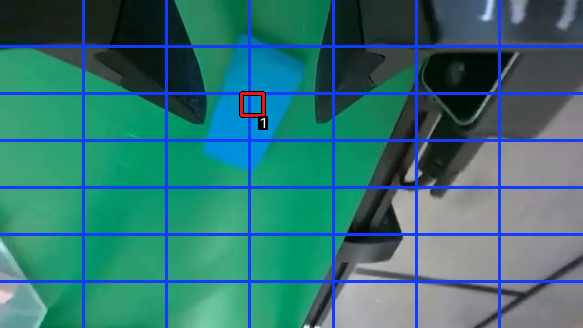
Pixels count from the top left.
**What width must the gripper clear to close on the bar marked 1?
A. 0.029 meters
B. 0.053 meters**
A

